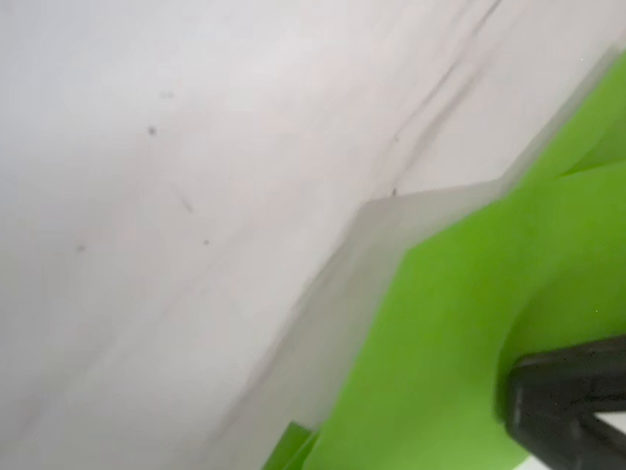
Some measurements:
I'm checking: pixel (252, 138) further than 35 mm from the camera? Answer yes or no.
Yes.
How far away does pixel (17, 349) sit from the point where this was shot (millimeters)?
It's roughly 80 mm from the lens.
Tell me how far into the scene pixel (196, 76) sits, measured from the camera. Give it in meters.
Approximately 0.083 m.
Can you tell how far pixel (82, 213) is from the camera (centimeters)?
Roughly 8.0 cm from the viewpoint.
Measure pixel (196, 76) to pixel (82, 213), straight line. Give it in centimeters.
Straight line: 2.6 cm.
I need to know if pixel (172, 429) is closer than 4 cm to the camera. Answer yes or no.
No.
